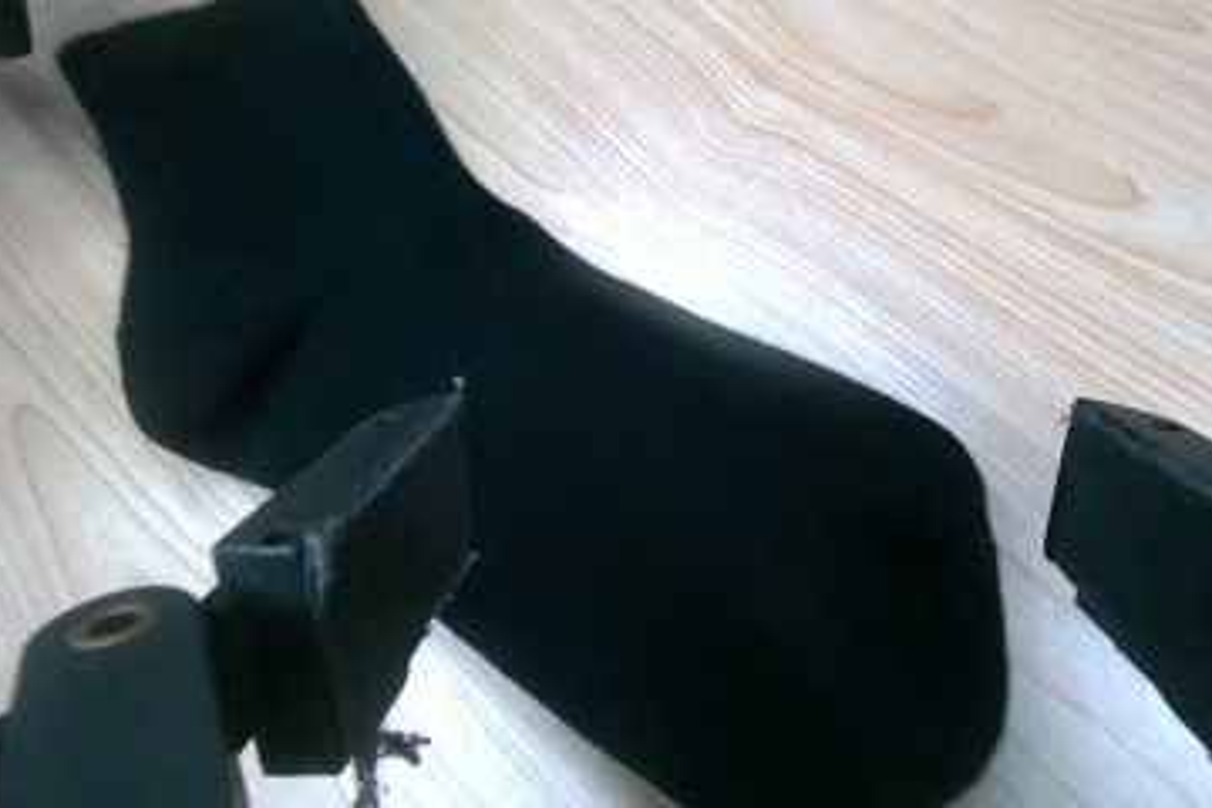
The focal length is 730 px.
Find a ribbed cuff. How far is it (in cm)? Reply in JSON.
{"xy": [267, 126], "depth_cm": 19.3}
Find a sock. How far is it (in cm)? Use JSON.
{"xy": [728, 590], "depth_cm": 13.8}
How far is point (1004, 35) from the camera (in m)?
0.20
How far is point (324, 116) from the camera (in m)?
0.20
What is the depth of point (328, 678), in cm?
6.6
